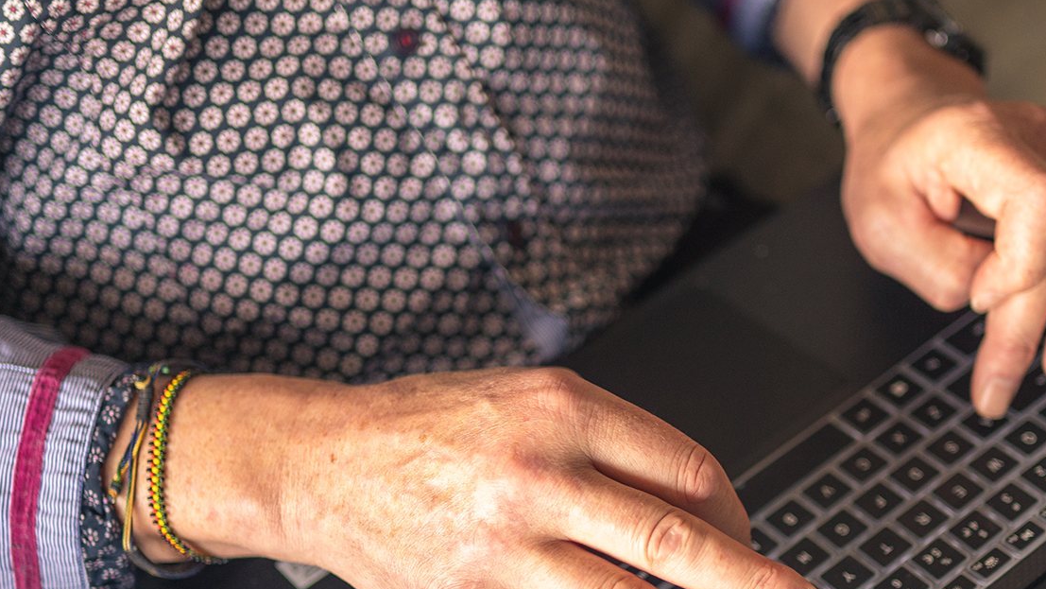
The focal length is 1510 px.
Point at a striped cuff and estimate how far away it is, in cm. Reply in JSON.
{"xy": [11, 511], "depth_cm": 49.8}
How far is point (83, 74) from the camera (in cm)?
53.3
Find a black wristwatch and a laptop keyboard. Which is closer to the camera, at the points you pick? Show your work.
Black wristwatch: pixel (899, 16), depth ≈ 64.5 cm
Laptop keyboard: pixel (844, 535), depth ≈ 49.6 cm
Depths: 49.6 < 64.5
Closer to the camera: laptop keyboard
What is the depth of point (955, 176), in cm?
54.7
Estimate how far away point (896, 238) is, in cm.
57.2
